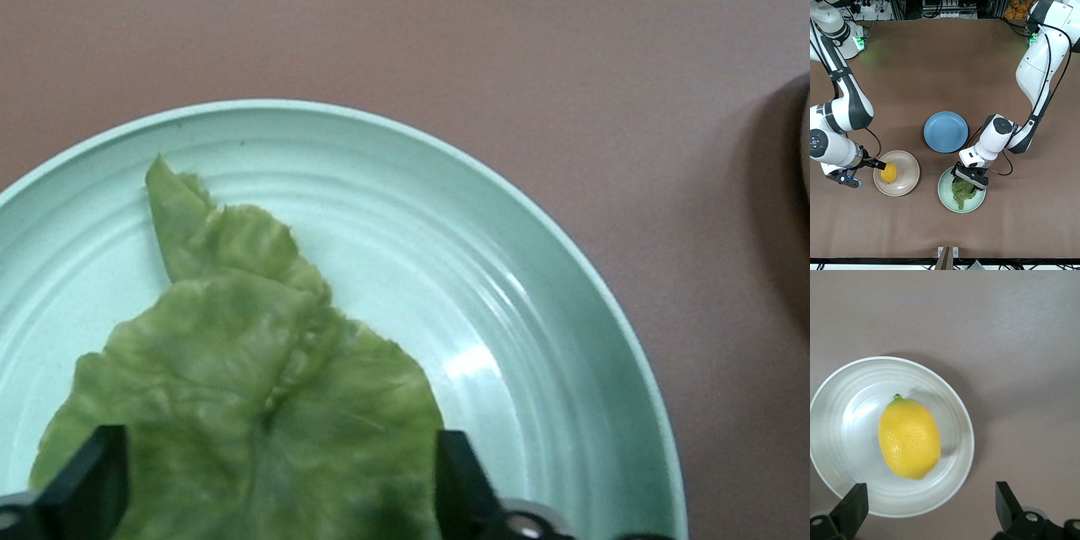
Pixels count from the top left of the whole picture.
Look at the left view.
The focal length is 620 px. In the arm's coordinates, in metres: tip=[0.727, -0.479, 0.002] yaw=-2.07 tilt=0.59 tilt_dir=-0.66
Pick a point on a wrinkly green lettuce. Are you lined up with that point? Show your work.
Wrinkly green lettuce: pixel (251, 386)
Spot straight below the gripper: (281, 466)
Error right in the image ≈ -0.009 m
Error up in the image ≈ 0.016 m
Image right, in the arm's axes = (cos(yaw), sin(yaw)) = (cos(-2.07), sin(-2.07)) = (-0.479, -0.878)
Image up, in the arm's axes = (-sin(yaw), cos(yaw)) = (0.878, -0.479)
Move = error right * image right + error up * image up = -0.009 * (-0.479, -0.878) + 0.016 * (0.878, -0.479) = (0.018, 0.000) m
Goal = tip + move = (0.727, -0.479) + (0.018, 0.000) = (0.745, -0.479) m
Distance to move = sqrt(0.018^2 + 0.000^2) = 0.018 m
Lined up (within 0.02 m)? 0.018 < 0.02, so yes
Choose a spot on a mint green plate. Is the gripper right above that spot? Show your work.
Mint green plate: pixel (505, 307)
Spot straight below the gripper: (281, 466)
Error right in the image ≈ 0.064 m
Error up in the image ≈ 0.042 m
Image right, in the arm's axes = (cos(yaw), sin(yaw)) = (cos(-2.07), sin(-2.07)) = (-0.479, -0.878)
Image up, in the arm's axes = (-sin(yaw), cos(yaw)) = (0.878, -0.479)
Move = error right * image right + error up * image up = 0.064 * (-0.479, -0.878) + 0.042 * (0.878, -0.479) = (0.006, -0.076) m
Goal = tip + move = (0.727, -0.479) + (0.006, -0.076) = (0.733, -0.555) m
Distance to move = sqrt(0.006^2 + (-0.076)^2) = 0.076 m
Lined up (within 0.02 m)? 0.076 >= 0.02, so no
